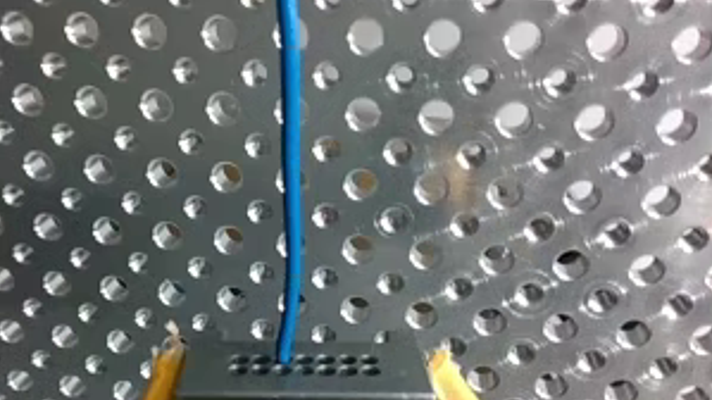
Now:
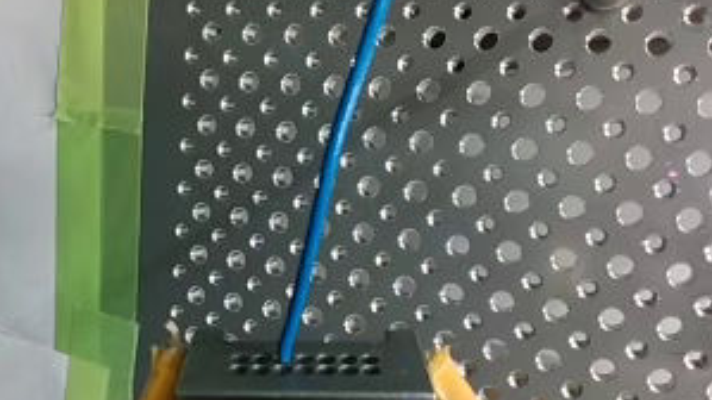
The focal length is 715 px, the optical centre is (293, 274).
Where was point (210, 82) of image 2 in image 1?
out of view
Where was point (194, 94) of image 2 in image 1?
out of view
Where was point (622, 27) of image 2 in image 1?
out of view
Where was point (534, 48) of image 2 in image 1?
out of view
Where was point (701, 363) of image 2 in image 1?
out of view
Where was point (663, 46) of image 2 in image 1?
out of view
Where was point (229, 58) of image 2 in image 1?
out of view
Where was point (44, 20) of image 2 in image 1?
out of view
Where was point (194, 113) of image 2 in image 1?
out of view
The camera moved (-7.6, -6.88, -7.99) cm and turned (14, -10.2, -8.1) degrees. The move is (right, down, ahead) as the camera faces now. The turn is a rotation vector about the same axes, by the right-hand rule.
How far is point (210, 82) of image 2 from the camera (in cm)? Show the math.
Same point in image 1: out of view, so can't triangulate
Estimated depth ≈ 32.5 cm
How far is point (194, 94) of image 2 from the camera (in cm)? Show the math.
Same point in image 1: out of view, so can't triangulate
Estimated depth ≈ 32.7 cm
